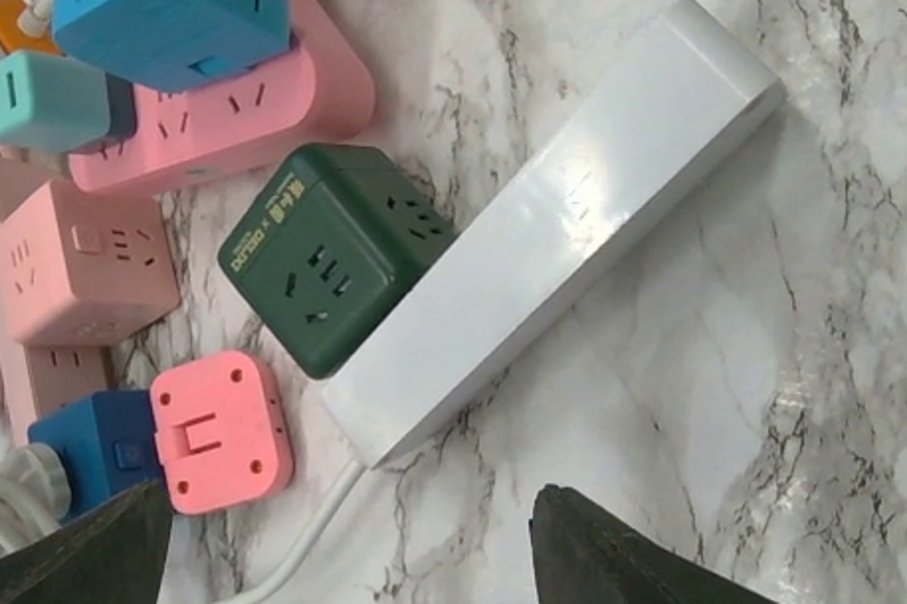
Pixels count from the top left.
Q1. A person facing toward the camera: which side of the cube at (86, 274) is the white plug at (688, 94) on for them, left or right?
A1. left

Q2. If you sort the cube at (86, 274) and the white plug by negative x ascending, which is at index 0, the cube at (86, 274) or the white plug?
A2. the white plug

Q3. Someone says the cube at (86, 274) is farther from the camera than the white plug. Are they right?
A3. yes

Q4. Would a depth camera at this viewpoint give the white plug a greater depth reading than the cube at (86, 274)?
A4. no

